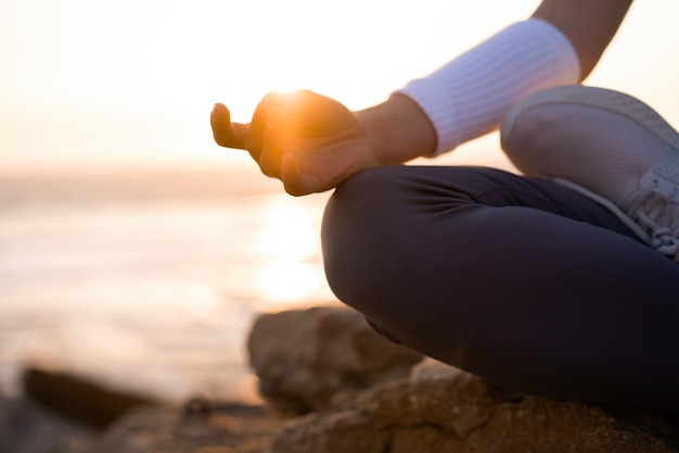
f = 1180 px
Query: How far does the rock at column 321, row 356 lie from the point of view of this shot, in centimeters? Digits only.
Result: 157
